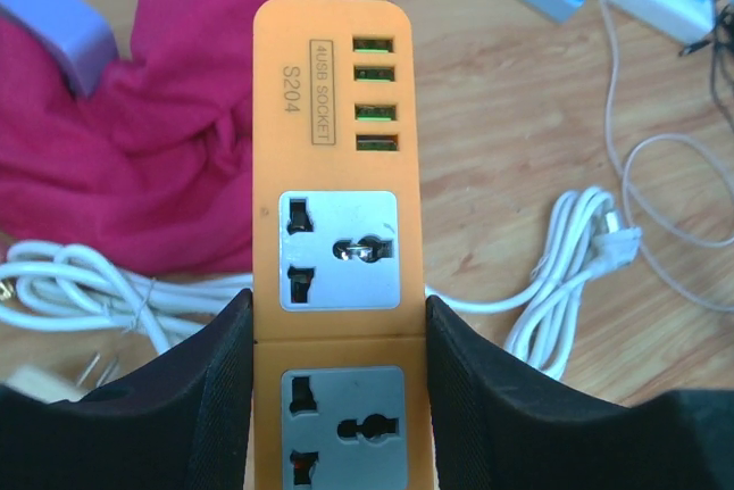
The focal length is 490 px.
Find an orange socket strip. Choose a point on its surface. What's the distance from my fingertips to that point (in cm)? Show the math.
Where the fingertips would meet: pixel (347, 300), depth: about 14.9 cm
Orange socket strip: pixel (342, 415), depth: about 13.0 cm
Ahead = object depth - fingertip depth = 13.0 - 14.9 = -1.9 cm
Right of the fingertips: about -0.1 cm
Down from the fingertips: about 2.8 cm
Distance = sqrt(ahead^2 + right^2 + down^2) = sqrt((-1.9)^2 + (-0.1)^2 + 2.8^2) = 3.4 cm
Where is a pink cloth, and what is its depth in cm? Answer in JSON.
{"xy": [111, 172], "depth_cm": 27.9}
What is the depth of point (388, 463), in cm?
13.0
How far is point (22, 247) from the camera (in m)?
0.262
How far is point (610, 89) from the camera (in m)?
0.470
